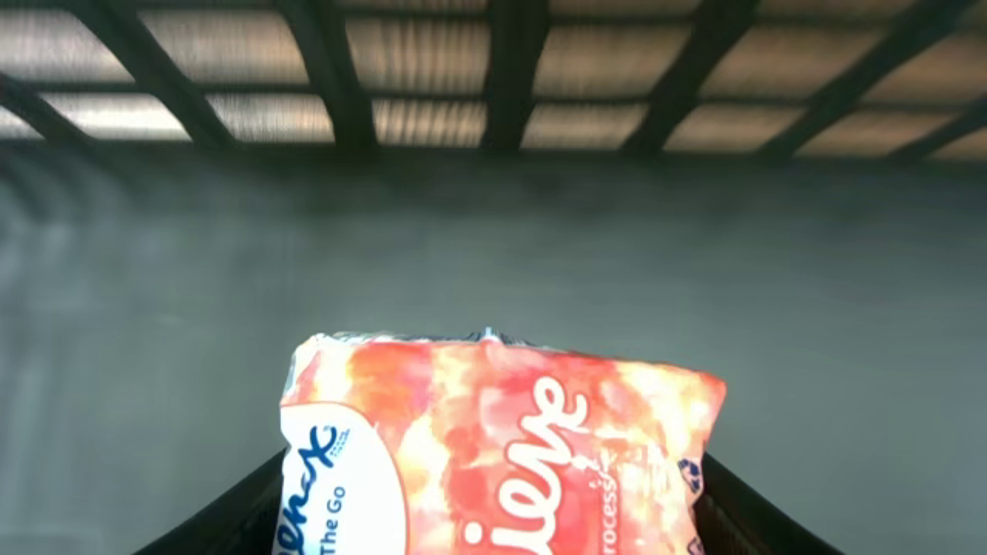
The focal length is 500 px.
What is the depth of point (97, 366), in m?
0.131
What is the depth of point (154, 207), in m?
0.137
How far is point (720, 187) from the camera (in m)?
0.144
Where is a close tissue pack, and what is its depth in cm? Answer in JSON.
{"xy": [485, 444], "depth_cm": 7.5}
